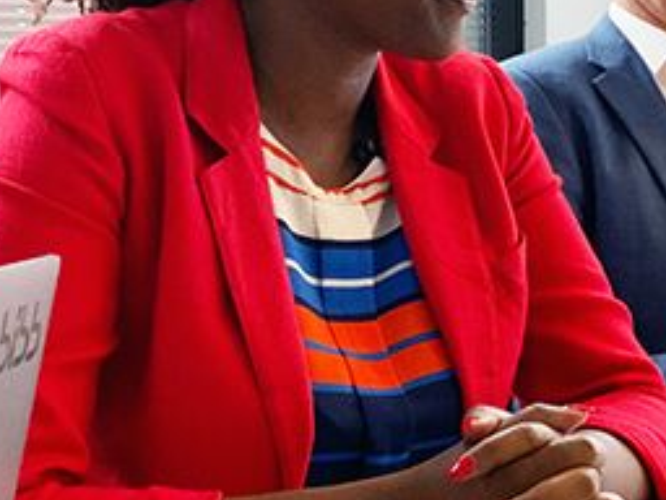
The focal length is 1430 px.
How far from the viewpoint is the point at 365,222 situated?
1.45 meters

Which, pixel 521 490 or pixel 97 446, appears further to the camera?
pixel 97 446

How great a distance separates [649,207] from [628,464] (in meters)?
0.80

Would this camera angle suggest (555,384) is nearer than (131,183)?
No

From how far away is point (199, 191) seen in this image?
49.8 inches

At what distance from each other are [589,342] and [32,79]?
24.7 inches

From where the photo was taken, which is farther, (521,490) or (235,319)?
(235,319)

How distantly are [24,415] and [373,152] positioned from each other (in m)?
0.66

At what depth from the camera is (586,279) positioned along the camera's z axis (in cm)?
155

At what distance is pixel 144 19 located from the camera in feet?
4.48

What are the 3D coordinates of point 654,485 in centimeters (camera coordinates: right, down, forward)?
(29, 22, 130)

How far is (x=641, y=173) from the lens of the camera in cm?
203

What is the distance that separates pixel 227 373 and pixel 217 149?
0.20m

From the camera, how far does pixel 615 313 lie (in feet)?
5.05

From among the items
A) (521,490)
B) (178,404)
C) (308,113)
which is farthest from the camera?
(308,113)

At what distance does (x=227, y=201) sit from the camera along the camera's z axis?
4.18 ft

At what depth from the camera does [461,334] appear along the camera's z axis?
4.59ft

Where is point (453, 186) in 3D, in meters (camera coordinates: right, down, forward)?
(0.13, -0.07, 1.49)

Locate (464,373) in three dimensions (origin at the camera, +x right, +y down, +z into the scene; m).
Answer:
(0.13, 0.12, 1.39)

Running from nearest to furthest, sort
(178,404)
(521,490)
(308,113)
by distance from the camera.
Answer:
(521,490)
(178,404)
(308,113)

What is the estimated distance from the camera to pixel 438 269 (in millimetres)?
1414

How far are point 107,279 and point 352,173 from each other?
0.34m

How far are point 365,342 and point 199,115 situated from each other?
27 centimetres
